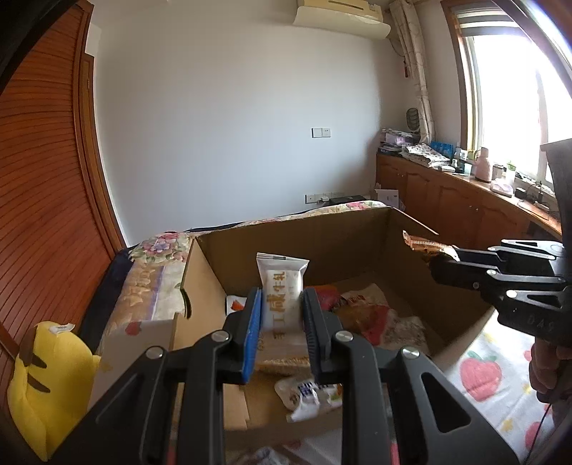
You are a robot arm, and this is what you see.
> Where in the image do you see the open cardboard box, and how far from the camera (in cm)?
(343, 233), 31.5 centimetres
